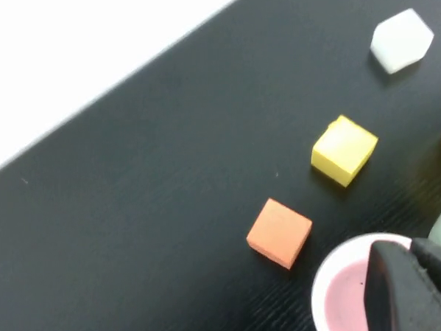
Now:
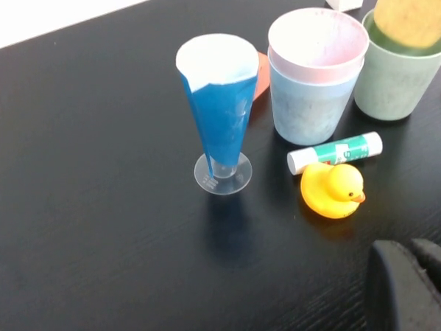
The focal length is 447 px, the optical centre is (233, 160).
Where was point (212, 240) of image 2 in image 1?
out of view
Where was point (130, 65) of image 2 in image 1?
[127, 183]
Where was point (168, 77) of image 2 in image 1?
[178, 201]
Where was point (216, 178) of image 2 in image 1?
out of view
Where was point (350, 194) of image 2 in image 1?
out of view
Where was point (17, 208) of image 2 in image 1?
out of view
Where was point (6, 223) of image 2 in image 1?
out of view
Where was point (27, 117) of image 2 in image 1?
[19, 292]
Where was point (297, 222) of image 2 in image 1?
out of view
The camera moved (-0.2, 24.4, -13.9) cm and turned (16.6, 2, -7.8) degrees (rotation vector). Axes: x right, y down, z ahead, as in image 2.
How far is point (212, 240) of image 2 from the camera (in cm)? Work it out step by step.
In image 1: out of view, so can't triangulate
Depth: about 37.5 cm
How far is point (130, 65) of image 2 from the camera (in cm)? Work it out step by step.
In image 1: (127, 183)
Lens distortion: small
With the camera's turn undone = (127, 183) rotated by (-16.6, -2, 7.8) degrees = (93, 302)
Parallax in y = 302 - 65 = 237 px
Pixels from centre = 302 - 160 = 142 px
Depth = (focal length * move down - pixels from centre * move ahead) / parallax = (447 * 24.4 - 142 * (-13.9)) / 237 = (10906.8 - (-1973.8)) / 237 = 12880.6 / 237 = 54.3 cm
